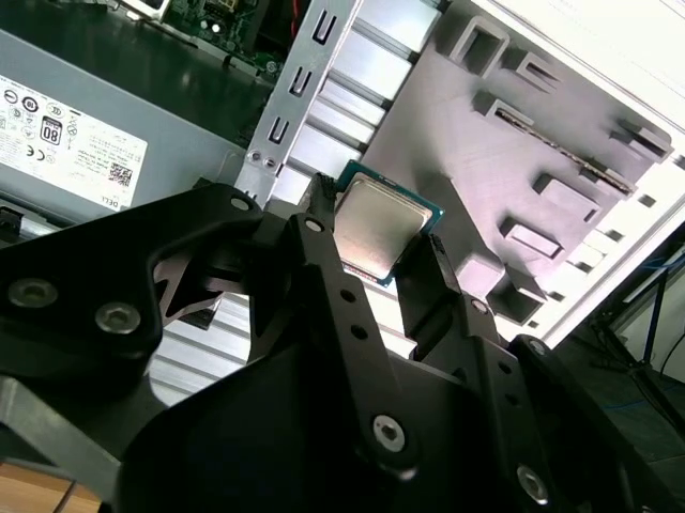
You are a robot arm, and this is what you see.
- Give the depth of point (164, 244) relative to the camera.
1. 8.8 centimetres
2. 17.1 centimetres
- 1
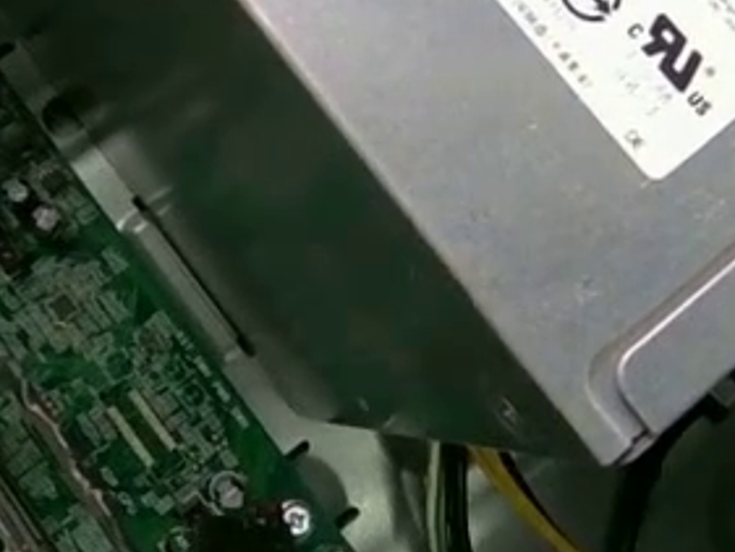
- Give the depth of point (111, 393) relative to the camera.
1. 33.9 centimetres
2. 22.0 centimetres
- 2
